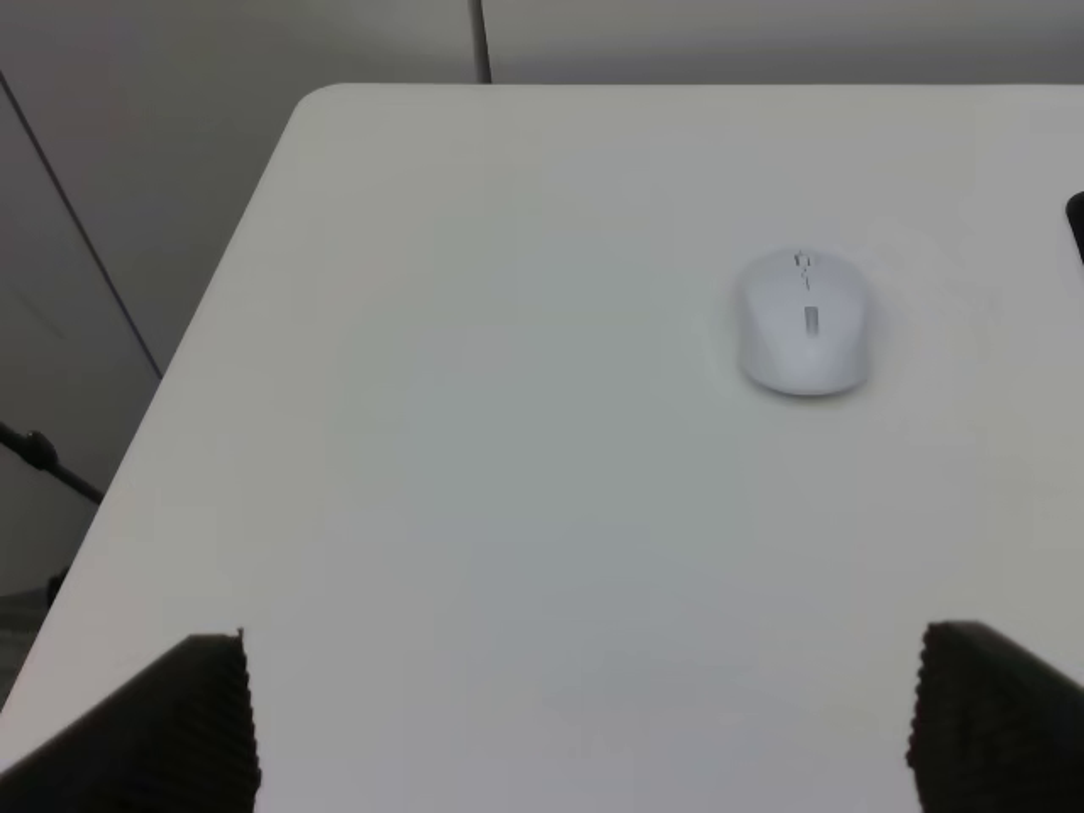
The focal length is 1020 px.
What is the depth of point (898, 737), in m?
0.347
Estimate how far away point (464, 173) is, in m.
0.546
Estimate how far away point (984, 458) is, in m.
0.425
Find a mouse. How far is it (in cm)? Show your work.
Pixel: (803, 300)
Edges: (739, 322), (868, 322)
Size in pixels = 868 - 739 = 129 px
Physical size ≈ 5.5 cm
Distance = focal length · physical size / size in pixels = 1020 · 5.5 / 129 = 43.5 cm
